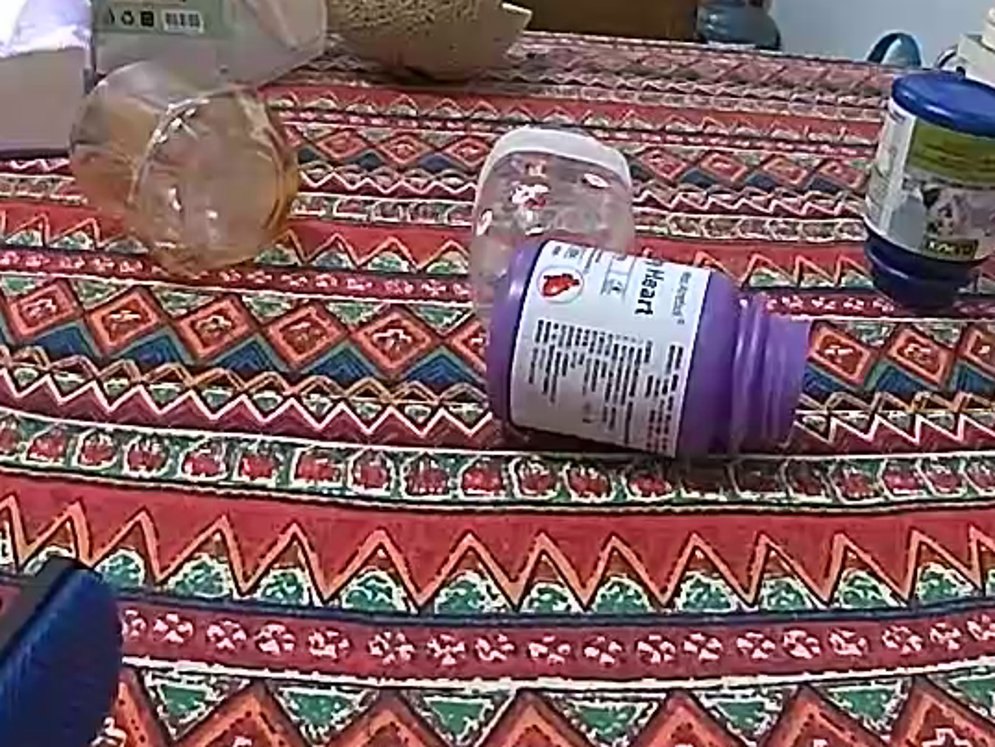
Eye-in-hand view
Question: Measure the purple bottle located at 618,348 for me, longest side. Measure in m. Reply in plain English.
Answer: My estimate is 0.099 m.

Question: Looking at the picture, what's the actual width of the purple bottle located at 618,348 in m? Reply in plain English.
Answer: The purple bottle located at 618,348: about 0.060 m.

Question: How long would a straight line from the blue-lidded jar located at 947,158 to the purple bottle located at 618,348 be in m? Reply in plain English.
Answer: roughly 0.190 m

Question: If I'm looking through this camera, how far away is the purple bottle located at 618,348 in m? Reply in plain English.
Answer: It's roughly 0.347 m from the lens.

